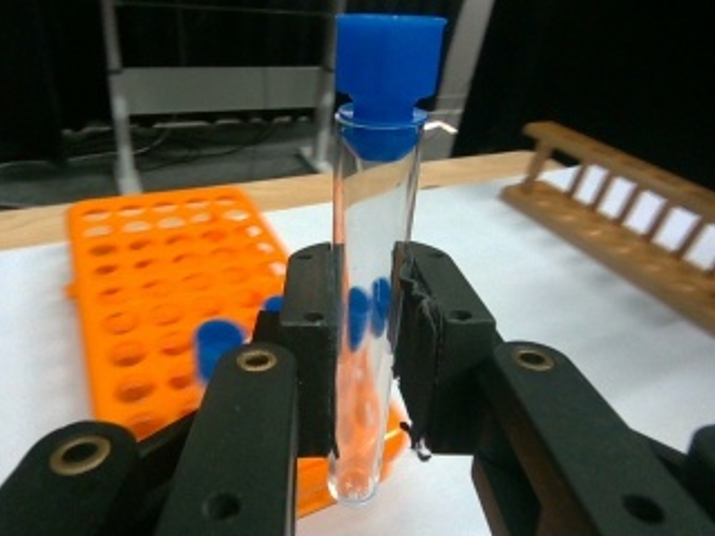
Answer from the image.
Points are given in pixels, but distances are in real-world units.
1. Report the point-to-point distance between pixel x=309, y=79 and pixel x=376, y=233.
191.9 cm
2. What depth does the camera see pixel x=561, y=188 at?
59.1 cm
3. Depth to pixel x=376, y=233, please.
7.3 cm
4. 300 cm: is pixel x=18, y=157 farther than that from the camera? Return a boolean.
false
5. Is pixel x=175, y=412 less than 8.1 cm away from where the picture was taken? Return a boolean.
false
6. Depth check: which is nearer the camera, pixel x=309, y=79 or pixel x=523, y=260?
pixel x=523, y=260
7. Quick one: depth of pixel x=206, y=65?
188.6 cm
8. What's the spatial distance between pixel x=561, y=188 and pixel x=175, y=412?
52.6 cm
